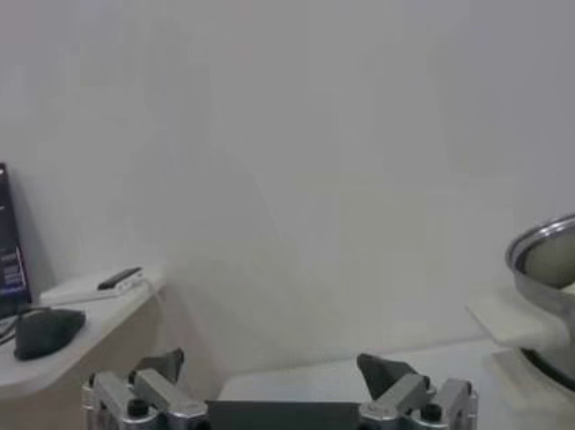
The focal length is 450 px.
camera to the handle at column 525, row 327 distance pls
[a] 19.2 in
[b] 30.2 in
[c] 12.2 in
c

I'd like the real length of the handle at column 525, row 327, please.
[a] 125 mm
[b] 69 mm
b

